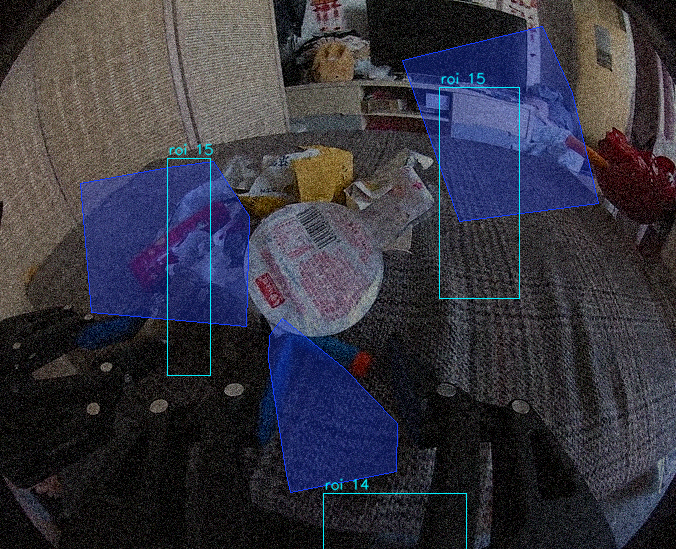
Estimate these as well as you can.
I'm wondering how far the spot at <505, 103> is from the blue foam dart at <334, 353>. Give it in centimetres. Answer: 150.0
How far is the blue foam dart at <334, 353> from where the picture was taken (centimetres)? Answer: 11.3
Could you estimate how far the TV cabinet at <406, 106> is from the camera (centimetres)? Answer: 122.1
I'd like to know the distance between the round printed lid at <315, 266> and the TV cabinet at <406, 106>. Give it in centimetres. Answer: 152.6
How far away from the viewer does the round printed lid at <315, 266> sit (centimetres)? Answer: 12.5
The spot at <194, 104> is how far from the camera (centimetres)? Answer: 55.5
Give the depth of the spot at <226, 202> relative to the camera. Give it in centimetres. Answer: 19.4
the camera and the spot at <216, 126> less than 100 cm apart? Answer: yes
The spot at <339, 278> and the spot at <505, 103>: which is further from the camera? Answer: spot at <505, 103>
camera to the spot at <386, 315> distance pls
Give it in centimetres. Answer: 13.8
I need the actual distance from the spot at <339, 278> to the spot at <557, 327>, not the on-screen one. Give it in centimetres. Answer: 13.8
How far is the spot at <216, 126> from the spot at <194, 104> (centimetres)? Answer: 12.2
